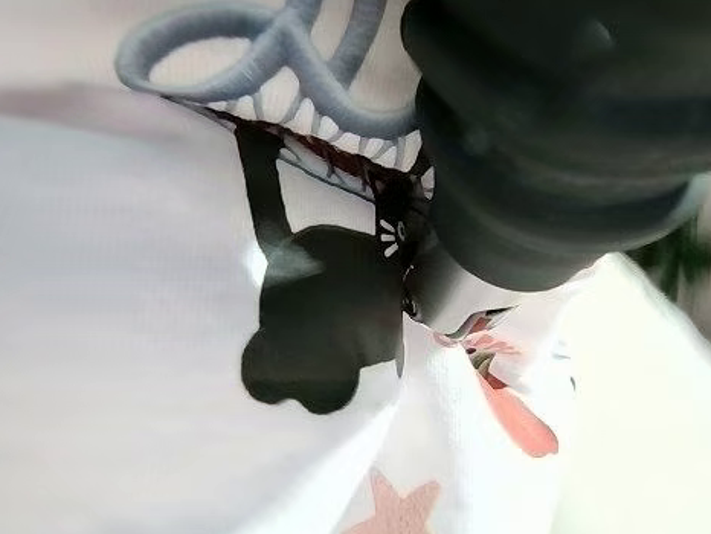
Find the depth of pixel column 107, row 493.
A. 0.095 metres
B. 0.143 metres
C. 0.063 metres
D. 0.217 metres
A

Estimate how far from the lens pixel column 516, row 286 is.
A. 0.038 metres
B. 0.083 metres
B

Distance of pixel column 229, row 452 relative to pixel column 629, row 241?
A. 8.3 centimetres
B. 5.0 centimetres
A

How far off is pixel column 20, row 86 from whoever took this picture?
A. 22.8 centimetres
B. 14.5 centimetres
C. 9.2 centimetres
C

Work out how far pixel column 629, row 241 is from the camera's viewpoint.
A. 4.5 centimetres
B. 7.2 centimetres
B

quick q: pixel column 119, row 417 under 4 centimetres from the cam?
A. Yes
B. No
B

